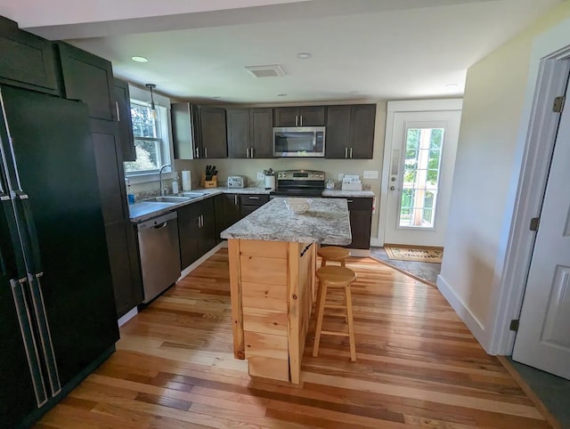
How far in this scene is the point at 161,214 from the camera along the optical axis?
2746mm

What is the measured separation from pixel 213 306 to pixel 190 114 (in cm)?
274

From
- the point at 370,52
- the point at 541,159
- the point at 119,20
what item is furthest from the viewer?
the point at 370,52

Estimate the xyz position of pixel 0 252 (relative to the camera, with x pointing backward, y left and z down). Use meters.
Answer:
(-1.29, 1.34, 0.18)

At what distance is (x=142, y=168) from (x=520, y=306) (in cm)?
399

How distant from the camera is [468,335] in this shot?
2.26 meters

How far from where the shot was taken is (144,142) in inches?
139

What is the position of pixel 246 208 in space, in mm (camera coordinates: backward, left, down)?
(-4176, 592, -88)

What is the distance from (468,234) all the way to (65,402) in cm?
320

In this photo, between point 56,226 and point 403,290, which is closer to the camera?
point 56,226

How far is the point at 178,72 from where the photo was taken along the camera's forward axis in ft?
8.84

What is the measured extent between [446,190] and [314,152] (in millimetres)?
2072

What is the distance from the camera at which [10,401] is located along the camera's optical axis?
135 centimetres

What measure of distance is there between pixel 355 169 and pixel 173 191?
2.80 metres

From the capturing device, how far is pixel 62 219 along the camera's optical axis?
1.58 metres

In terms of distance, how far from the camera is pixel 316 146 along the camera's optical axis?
13.5ft

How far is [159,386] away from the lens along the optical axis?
5.81ft

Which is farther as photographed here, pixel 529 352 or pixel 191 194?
pixel 191 194

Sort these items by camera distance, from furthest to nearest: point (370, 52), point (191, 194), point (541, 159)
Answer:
point (191, 194), point (370, 52), point (541, 159)

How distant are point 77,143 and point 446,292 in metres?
3.38

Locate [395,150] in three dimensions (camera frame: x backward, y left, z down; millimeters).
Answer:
(-4164, -1688, -970)

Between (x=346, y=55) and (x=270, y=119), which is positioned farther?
(x=270, y=119)

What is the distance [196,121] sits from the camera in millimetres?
4098
